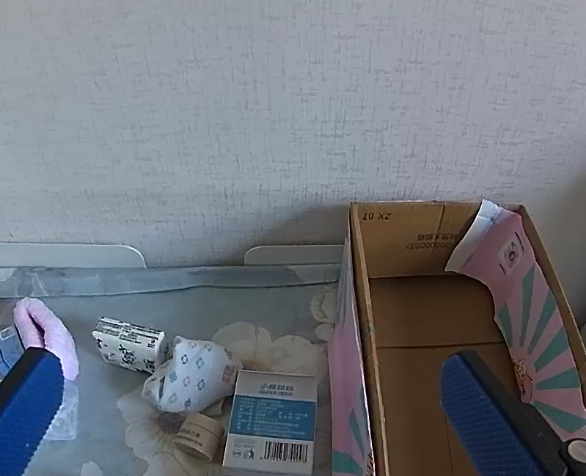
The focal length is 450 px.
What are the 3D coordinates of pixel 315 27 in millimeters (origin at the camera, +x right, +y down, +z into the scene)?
(16, -133, 265)

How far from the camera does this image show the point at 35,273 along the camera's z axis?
428mm

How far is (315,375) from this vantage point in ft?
1.239

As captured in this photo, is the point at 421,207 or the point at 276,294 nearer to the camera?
the point at 421,207

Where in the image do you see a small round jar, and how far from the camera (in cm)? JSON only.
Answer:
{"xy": [199, 435], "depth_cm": 32.5}

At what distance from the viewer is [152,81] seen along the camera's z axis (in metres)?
0.297

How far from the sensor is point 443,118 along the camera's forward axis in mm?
305

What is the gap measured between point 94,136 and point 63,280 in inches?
6.95

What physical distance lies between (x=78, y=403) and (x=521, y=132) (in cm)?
42.4

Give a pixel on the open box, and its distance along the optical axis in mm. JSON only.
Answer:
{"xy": [462, 312], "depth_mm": 411}

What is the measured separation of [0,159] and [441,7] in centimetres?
38.2

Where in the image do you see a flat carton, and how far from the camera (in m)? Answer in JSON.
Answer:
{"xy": [273, 424], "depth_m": 0.321}

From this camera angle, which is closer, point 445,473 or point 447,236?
point 445,473

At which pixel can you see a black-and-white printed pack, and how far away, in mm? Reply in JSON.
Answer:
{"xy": [130, 343], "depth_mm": 353}

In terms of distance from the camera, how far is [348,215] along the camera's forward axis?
1.246ft

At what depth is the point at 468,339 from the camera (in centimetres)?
39.4

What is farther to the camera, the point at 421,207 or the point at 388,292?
the point at 388,292

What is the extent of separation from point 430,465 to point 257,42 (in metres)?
0.333

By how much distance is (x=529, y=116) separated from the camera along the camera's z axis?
0.295m

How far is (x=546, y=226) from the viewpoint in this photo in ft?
1.214

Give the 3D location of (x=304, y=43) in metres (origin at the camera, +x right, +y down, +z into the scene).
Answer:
(0.009, -0.125, 0.273)
